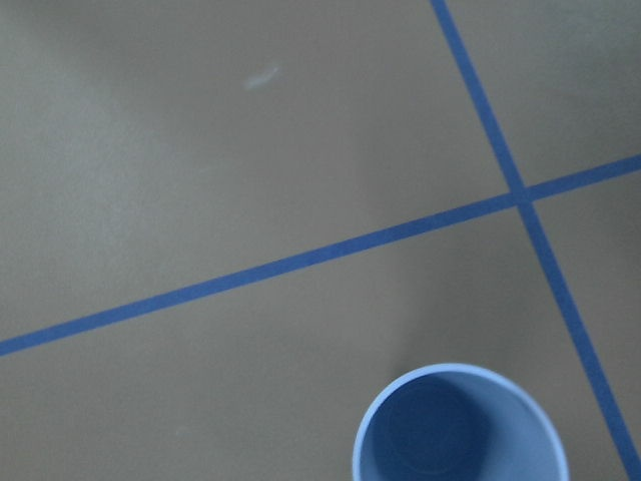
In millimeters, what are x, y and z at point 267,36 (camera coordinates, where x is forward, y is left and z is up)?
(352, 40, 156)

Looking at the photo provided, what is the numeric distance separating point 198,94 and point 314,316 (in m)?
0.186

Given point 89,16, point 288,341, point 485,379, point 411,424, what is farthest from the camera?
point 89,16

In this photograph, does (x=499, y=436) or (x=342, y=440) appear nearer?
(x=499, y=436)

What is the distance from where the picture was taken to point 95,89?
35.9 centimetres

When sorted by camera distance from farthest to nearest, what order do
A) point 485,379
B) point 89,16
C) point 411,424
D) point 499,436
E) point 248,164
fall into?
point 89,16
point 248,164
point 411,424
point 499,436
point 485,379

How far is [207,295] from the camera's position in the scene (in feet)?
1.025

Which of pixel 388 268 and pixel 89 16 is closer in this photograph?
pixel 388 268

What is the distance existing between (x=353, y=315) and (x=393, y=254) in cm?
4.8

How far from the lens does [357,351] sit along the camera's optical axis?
29.4cm

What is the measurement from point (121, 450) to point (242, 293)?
12.5cm

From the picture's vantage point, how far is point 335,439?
0.284 metres

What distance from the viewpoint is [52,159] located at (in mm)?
350

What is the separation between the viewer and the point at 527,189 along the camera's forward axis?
0.997 feet

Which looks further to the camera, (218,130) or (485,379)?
(218,130)

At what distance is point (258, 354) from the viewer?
0.985 feet

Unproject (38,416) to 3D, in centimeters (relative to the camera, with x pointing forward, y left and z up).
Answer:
(30.7, 18.7, -11.5)

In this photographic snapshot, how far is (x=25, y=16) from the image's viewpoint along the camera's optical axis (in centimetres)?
38.1

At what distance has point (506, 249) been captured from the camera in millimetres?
297

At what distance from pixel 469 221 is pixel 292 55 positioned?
0.177 metres

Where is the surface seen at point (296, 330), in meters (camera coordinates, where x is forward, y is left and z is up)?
(0.301, 0.016, -0.056)

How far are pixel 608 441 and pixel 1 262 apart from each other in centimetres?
41.5

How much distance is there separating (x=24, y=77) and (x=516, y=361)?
16.43 inches
